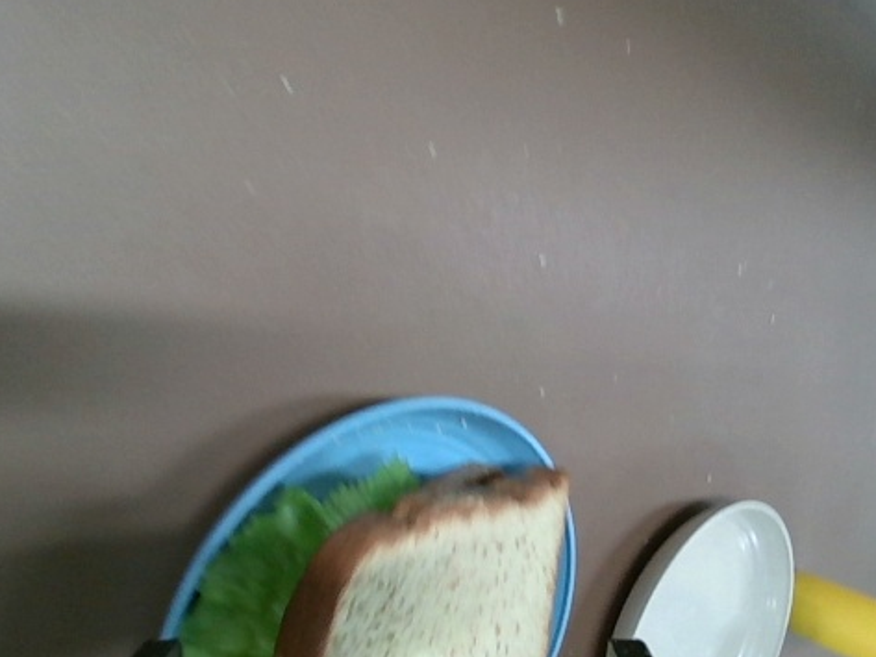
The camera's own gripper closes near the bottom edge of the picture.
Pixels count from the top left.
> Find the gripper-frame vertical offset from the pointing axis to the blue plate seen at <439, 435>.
up 2.7 cm
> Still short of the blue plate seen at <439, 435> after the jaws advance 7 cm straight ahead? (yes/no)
yes
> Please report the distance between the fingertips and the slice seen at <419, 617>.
6.0 cm
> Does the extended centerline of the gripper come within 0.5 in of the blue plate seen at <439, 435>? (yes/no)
no
